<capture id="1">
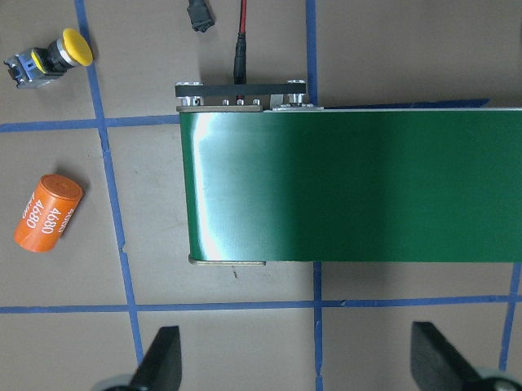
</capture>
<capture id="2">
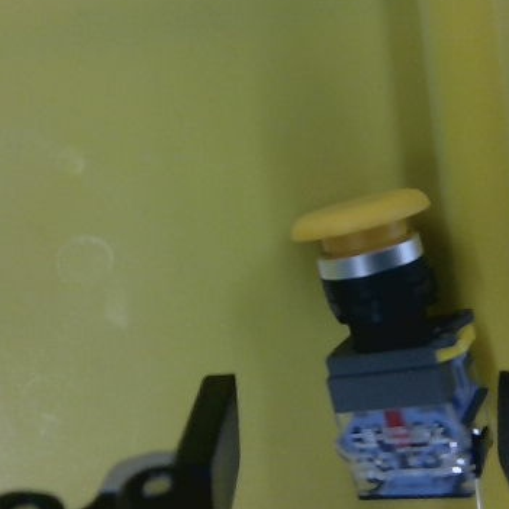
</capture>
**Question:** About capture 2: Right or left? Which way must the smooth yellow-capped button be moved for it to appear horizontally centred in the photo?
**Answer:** Left

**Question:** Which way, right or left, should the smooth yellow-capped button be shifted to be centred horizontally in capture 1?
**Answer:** Right

